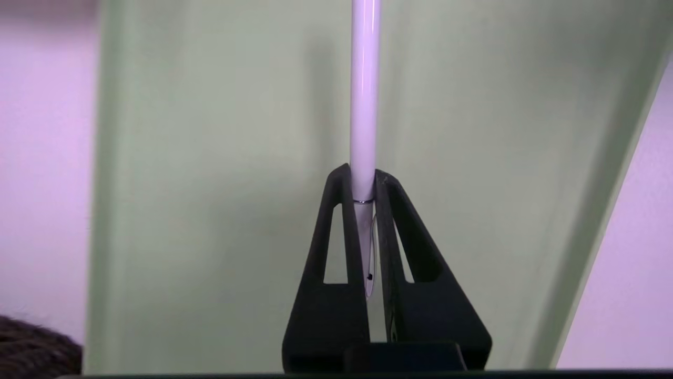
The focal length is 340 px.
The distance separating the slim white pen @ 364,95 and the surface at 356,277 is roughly 2 inches.
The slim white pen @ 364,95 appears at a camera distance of 4 inches.
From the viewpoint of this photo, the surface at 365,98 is 4 inches away.
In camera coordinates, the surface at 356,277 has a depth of 3 inches.
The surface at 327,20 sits 7 inches from the camera.
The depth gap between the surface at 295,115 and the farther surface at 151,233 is 1 inch.
